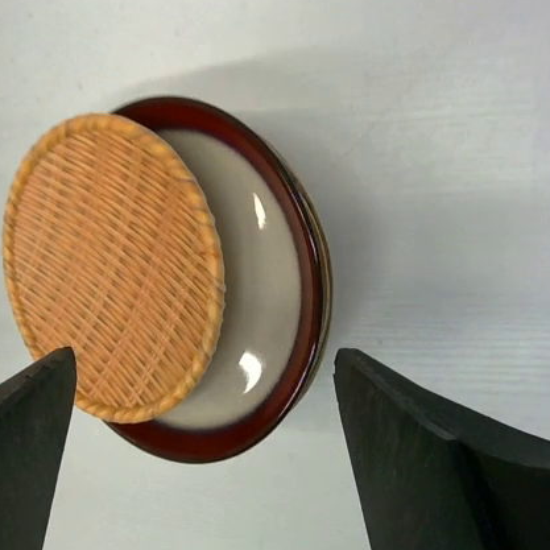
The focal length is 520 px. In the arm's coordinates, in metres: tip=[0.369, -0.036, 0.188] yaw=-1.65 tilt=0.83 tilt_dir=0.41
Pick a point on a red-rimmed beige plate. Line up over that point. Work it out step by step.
Red-rimmed beige plate: pixel (269, 264)
Where the gripper would land: (306, 303)
Error right in the image ≈ -0.023 m
Error up in the image ≈ 0.016 m
Image right, in the arm's axes = (cos(yaw), sin(yaw)) = (cos(-1.65), sin(-1.65)) = (-0.079, -0.997)
Image up, in the arm's axes = (-sin(yaw), cos(yaw)) = (0.997, -0.079)
Move = error right × image right + error up × image up = -0.023 × (-0.079, -0.997) + 0.016 × (0.997, -0.079) = (0.018, 0.022) m
New position = tip + move = (0.369, -0.036) + (0.018, 0.022) = (0.387, -0.014) m
Length of the move = √(0.018² + 0.022²) = 0.028 m
Already lined up (within 0.02 m)? 0.028 ≥ 0.02, so no
